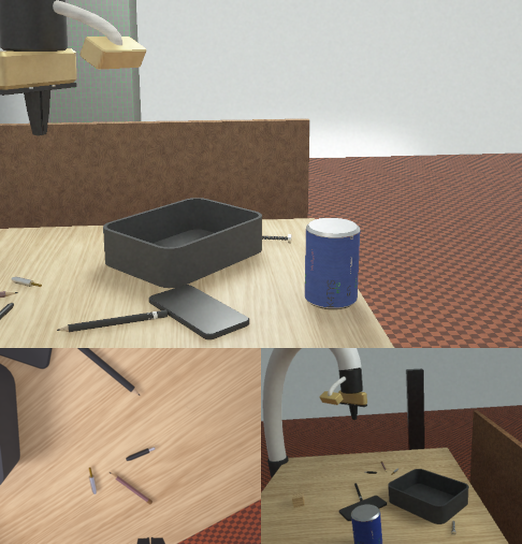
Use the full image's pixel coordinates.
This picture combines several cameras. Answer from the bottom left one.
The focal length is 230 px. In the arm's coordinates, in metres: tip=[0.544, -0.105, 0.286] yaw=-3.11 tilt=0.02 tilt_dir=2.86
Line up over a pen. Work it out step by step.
Pen: pixel (109, 369)
Going straight down, the gripper lands at: (130, 405)
Gap right in the picture ≈ -0.029 m
Gap up in the picture ≈ 0.056 m
Picture right, in the arm's axes = (cos(yaw), sin(yaw)) = (cos(-3.11), sin(-3.11)) = (-1.000, -0.032)
Picture up, in the arm's axes = (-sin(yaw), cos(yaw)) = (0.032, -1.000)
Move = gap right × picture right + gap up × picture up = -0.029 × (-1.000, -0.032) + 0.056 × (0.032, -1.000) = (0.031, -0.055) m
Target = tip + move = (0.544, -0.105) + (0.031, -0.055) = (0.575, -0.160) m
Length of the move = √(0.031² + (-0.055)²) = 0.063 m
Lined up already (within 0.02 m)? 0.063 ≥ 0.02, so no
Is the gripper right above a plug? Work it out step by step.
Plug: pixel (140, 453)
Going straight down, the gripper lands at: (130, 405)
Gap right in the picture ≈ 0.013 m
Gap up in the picture ≈ -0.079 m
Picture right, in the arm's axes = (cos(yaw), sin(yaw)) = (cos(-3.11), sin(-3.11)) = (-1.000, -0.032)
Picture up, in the arm's axes = (-sin(yaw), cos(yaw)) = (0.032, -1.000)
Move = gap right × picture right + gap up × picture up = 0.013 × (-1.000, -0.032) + (-0.079) × (0.032, -1.000) = (-0.016, 0.079) m
Target = tip + move = (0.544, -0.105) + (-0.016, 0.079) = (0.528, -0.026) m
Length of the move = √((-0.016)² + 0.079²) = 0.081 m
Lined up (within 0.02 m)? 0.081 ≥ 0.02, so no
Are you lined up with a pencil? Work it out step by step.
Pencil: pixel (131, 488)
Going straight down, the gripper lands at: (130, 405)
Gap right in the picture ≈ -0.002 m
Gap up in the picture ≈ -0.151 m
Picture right, in the arm's axes = (cos(yaw), sin(yaw)) = (cos(-3.11), sin(-3.11)) = (-1.000, -0.032)
Picture up, in the arm's axes = (-sin(yaw), cos(yaw)) = (0.032, -1.000)
Move = gap right × picture right + gap up × picture up = -0.002 × (-1.000, -0.032) + (-0.151) × (0.032, -1.000) = (-0.003, 0.151) m
Target = tip + move = (0.544, -0.105) + (-0.003, 0.151) = (0.541, 0.046) m
Length of the move = √((-0.003)² + 0.151²) = 0.151 m
Lined up (within 0.02 m)? 0.151 ≥ 0.02, so no
